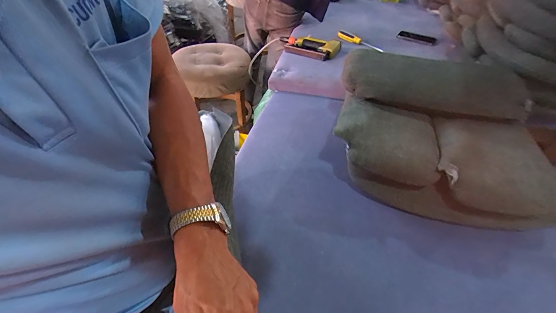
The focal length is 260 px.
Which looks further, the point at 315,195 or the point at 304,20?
the point at 304,20

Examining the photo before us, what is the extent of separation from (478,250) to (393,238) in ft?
0.52

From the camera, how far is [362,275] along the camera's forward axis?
0.50 m

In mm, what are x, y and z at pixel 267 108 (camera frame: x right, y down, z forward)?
(-37, -164, 900)

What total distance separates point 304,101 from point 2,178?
0.82 m

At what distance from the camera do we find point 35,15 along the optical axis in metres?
0.16

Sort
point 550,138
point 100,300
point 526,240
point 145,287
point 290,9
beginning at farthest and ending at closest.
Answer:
point 290,9
point 550,138
point 526,240
point 145,287
point 100,300

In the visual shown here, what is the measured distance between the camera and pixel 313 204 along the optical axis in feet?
1.99

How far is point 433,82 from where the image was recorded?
68.6 cm

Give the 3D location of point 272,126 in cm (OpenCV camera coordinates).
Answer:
(-1.8, -9.5, 83.3)

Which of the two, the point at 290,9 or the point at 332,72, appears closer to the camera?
the point at 332,72

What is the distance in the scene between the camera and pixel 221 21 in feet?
8.46

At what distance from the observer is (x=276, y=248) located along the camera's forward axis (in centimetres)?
53.2

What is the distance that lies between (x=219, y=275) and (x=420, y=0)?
74.74 inches

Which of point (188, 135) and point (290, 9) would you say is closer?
point (188, 135)

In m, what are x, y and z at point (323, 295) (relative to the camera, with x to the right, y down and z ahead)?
(0.081, 0.249, 0.473)

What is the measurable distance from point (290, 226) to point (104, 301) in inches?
13.69

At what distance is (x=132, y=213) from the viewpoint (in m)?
0.28

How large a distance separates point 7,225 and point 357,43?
120.6cm

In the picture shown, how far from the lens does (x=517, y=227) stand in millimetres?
525

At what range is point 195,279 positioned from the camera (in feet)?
0.81

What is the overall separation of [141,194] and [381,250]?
455 mm

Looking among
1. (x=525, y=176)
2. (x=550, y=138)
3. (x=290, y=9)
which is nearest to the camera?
(x=525, y=176)
